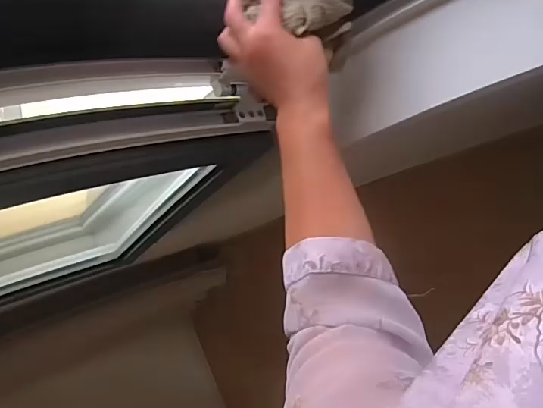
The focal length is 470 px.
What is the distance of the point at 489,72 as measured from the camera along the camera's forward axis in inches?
16.51

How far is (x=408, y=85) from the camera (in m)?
0.486

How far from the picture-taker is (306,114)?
399 millimetres

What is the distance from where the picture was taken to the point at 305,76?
398 millimetres

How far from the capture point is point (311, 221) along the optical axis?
1.326ft

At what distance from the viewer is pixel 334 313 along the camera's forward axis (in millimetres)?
362

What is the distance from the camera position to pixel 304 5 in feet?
1.364

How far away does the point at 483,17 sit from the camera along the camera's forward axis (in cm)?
40.8
